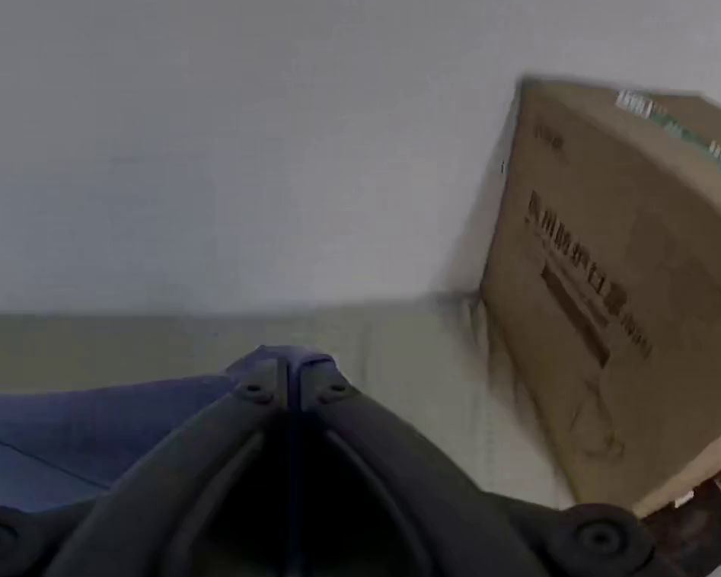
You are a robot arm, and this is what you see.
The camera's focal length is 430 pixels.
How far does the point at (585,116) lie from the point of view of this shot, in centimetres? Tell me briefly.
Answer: Relative to the camera, the point at (585,116) sits at a depth of 55.3 centimetres.
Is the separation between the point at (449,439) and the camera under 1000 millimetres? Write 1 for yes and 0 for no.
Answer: 1
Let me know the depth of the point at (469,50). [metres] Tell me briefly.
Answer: The point at (469,50) sits 0.626 metres from the camera.
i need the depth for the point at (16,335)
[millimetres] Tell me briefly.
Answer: The point at (16,335) appears at a camera distance of 751 millimetres.
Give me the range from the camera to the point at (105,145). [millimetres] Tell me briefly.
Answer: The distance between the lens and the point at (105,145) is 605 millimetres.
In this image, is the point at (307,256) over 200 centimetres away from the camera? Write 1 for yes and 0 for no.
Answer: 0
